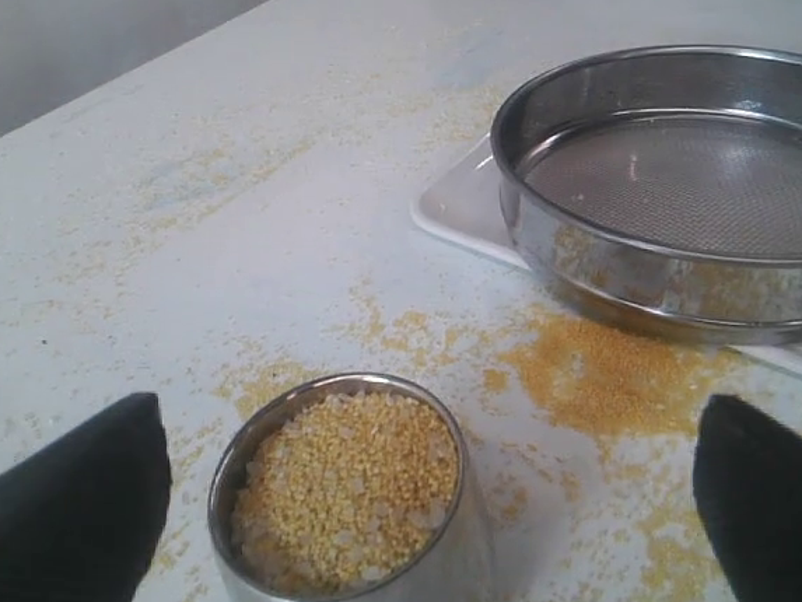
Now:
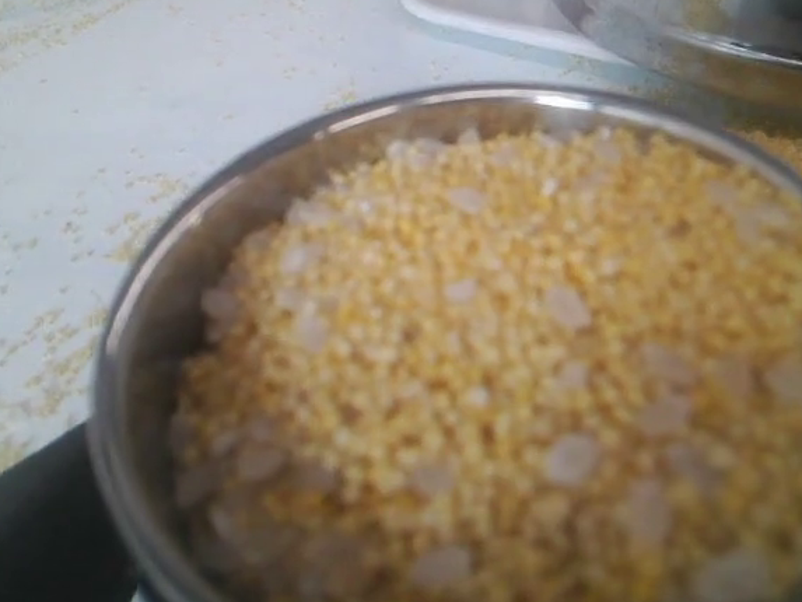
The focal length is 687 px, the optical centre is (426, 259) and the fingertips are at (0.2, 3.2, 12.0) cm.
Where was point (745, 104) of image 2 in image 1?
[607, 311]
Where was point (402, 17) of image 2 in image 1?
[410, 221]
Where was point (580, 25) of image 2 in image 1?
[515, 246]
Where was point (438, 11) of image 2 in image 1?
[431, 224]
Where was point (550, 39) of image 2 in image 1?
[498, 252]
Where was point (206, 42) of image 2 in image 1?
[282, 233]
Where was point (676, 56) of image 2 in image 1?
[559, 279]
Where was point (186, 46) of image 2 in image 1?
[269, 236]
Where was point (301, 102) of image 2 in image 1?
[335, 286]
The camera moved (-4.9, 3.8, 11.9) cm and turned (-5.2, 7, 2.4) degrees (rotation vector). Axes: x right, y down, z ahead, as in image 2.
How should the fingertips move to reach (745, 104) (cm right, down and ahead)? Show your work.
Match in image 1: (607, 311)
Lens distortion: small
Without the rotation = (607, 311) rotated by (5.2, -7, -2.4) degrees = (520, 242)
Disparity in x = 520 - 745 = -225 px
Pixels from centre = 520 - 426 = 94 px
Depth = (focal length × move right - pixels from centre × move ahead) / disparity = (687 × (-4.9) - 94 × 11.9) / (-225) = (-3366.3 - 1118.6) / (-225) = -4484.9 / (-225) = 19.9 cm
Right of the camera = (x - centre x) × depth / focal length = (745 - 426) × 19.9 / 687 = 9.2 cm
Down from the camera = (y - centre y) × depth / focal length = (104 - 259) × 19.9 / 687 = -4.5 cm
Offset = (right, down, depth) - fingertips = (9.2, -4.5, 19.9) - (0.2, 3.2, 12.0) = (9.0, -7.7, 7.9) cm
If I closed now, would that point be between the fingertips? no
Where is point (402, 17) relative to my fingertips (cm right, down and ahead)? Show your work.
Match in image 1: (410, 221)
Lens distortion: small
Without the rotation = (410, 221) rotated by (5.2, -7, -2.4) degrees = (322, 160)
Disparity in y = 160 - 17 = 143 px
Pixels from centre = 160 - 259 = -99 px
Depth = (focal length × move down - pixels from centre × move ahead) / disparity = (687 × 3.8 - (-99) × 11.9) / 143 = (2610.6 - (-1178.1)) / 143 = 3788.7 / 143 = 26.5 cm
Right of the camera = (x - centre x) × depth / focal length = (402 - 426) × 26.5 / 687 = -0.9 cm
Down from the camera = (y - centre y) × depth / focal length = (17 - 259) × 26.5 / 687 = -9.3 cm
Offset = (right, down, depth) - fingertips = (-0.9, -9.3, 26.5) - (0.2, 3.2, 12.0) = (-1.1, -12.5, 14.5) cm
If I closed now, would that point be between the fingertips? no
